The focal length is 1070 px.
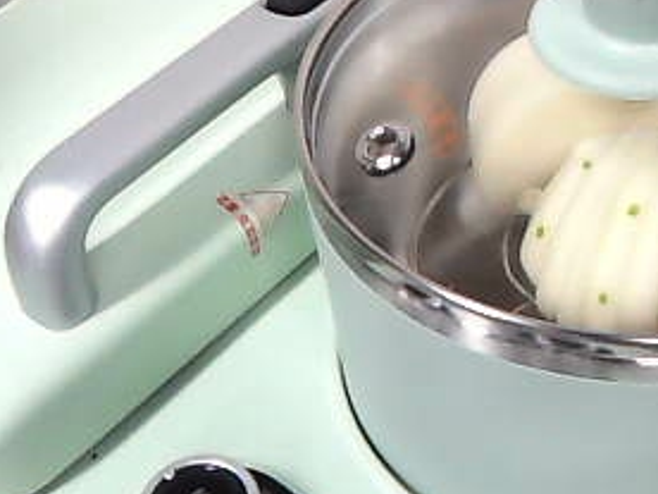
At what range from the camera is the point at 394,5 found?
0.961 feet

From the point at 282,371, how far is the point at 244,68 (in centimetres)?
8.9

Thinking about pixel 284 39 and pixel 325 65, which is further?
pixel 284 39

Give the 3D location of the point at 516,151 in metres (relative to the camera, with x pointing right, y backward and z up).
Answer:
(0.049, -0.293, 0.025)

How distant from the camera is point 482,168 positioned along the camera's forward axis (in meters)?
0.303

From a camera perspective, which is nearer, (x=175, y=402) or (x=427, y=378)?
(x=427, y=378)

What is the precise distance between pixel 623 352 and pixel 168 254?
0.146 meters

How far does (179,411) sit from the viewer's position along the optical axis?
0.314 m

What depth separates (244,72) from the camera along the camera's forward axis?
0.311 m

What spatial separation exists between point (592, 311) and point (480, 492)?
52 millimetres

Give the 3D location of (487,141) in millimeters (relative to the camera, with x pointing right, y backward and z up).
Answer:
(43, -300, 28)

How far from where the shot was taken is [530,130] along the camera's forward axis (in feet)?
0.950

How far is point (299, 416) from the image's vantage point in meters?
0.309

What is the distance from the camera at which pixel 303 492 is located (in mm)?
291

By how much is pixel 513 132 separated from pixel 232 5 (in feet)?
0.484

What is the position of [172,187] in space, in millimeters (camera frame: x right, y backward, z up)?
(-46, -315, 17)

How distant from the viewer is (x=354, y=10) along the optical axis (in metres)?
0.283

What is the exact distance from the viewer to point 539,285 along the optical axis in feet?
0.884

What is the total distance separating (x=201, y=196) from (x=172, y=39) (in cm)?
9.3

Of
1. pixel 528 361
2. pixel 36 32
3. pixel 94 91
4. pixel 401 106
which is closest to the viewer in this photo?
pixel 528 361

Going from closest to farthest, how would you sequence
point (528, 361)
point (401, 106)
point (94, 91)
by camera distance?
point (528, 361)
point (401, 106)
point (94, 91)

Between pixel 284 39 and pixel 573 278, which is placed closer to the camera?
pixel 573 278

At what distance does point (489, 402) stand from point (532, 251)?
0.177ft
